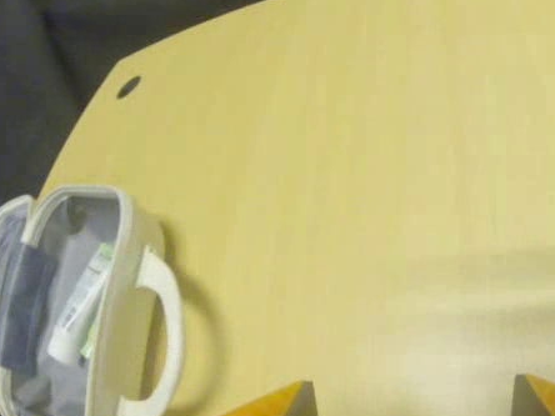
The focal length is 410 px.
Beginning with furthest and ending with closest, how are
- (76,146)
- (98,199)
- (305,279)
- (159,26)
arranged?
(159,26) → (76,146) → (98,199) → (305,279)

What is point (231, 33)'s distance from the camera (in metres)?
0.523

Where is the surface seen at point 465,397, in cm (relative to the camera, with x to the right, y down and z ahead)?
(9.5, 12.1, 17.9)

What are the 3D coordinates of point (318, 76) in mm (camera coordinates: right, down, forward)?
(33, -144, 371)

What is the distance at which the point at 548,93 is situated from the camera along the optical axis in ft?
0.772

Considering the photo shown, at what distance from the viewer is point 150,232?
0.320 metres

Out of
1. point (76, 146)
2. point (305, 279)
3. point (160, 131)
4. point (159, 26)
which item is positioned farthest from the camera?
point (159, 26)

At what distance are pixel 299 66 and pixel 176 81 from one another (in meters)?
0.209

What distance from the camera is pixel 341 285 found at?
0.827ft

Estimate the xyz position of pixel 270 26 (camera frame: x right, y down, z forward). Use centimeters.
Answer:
(-2.5, -26.4, 47.8)

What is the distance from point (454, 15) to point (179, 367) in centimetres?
41.5

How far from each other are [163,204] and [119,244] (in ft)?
0.380

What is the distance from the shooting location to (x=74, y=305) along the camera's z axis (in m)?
0.318

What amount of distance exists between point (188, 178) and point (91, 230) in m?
0.128

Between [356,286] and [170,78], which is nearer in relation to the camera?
[356,286]

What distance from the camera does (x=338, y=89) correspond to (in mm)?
346

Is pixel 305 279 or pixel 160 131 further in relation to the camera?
pixel 160 131

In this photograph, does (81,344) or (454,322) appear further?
(81,344)

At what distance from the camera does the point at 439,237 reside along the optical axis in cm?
23.2

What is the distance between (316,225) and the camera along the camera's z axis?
0.285 meters

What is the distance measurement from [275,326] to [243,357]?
3.7 centimetres

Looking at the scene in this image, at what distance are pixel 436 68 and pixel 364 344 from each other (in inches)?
10.09

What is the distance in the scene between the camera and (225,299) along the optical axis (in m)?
0.298
